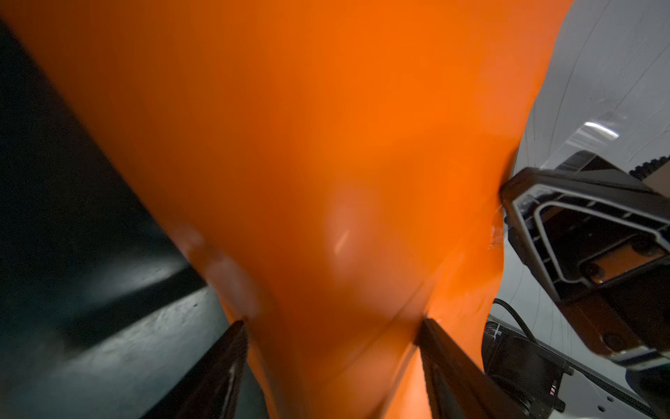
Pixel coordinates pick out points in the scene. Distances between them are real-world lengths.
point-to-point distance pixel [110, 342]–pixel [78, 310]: 0.016 m
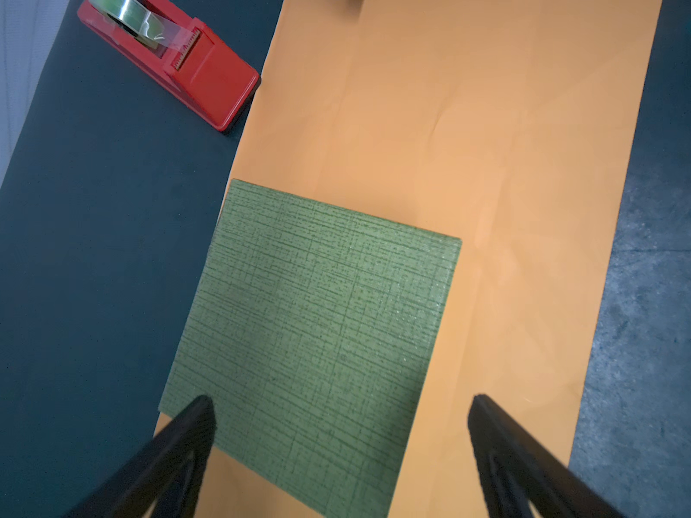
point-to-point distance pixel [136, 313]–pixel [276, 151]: 0.188 m
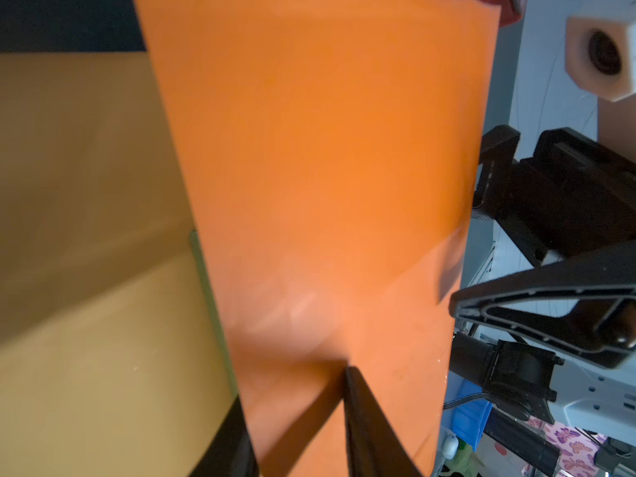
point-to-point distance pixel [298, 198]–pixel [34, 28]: 0.089 m
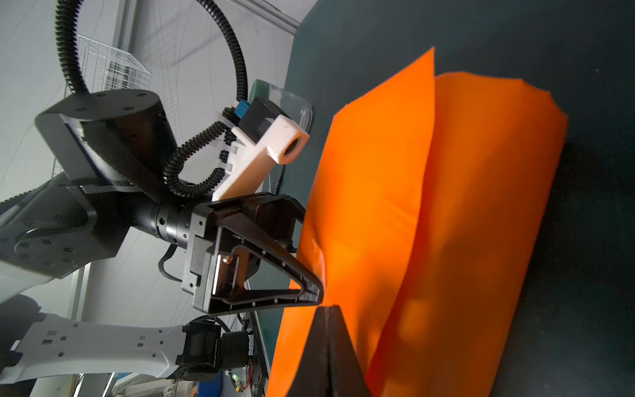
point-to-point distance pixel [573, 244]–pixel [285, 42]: 0.797 m
